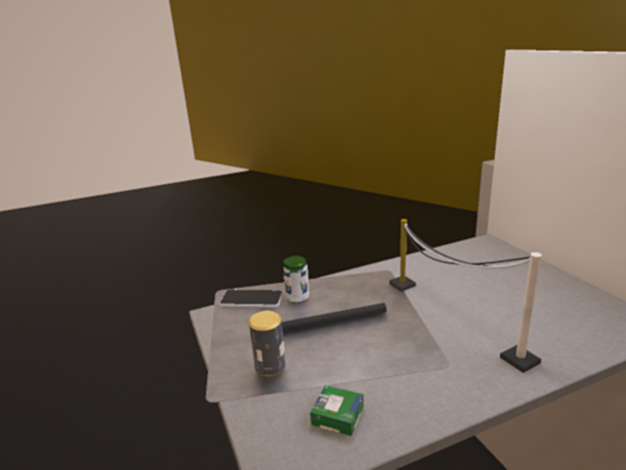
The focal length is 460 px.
Prompt: how far away is the box at pixel (337,409) from the phone at pixel (251,298)
Response: 47.9 centimetres

Prompt: I'd like to know how much farther the jar at pixel (295,279) is than the can at pixel (267,343) from where the camera is.
Response: 25.8 centimetres

Prompt: What's the 3D distance the can at pixel (267,343) to the jar at pixel (295,279)?
Response: 28.1 centimetres

Prompt: How far away does the spot at pixel (349,428) sit from the point where this was shot?
Response: 80.6 centimetres

Prompt: Compare the phone at pixel (251,298) with the box at pixel (337,409): which one is closer to the camera?
Response: the box

Prompt: camera to the spot at pixel (460,323) distance pls
Response: 109.6 centimetres

Prompt: I need the depth offset of the spot at pixel (173,427) relative to the spot at pixel (235,348), please.
Response: 93.3 centimetres

Prompt: Does the spot at pixel (473,348) fall at a range of less than 200 centimetres from the camera? (Y/N)
Response: Y

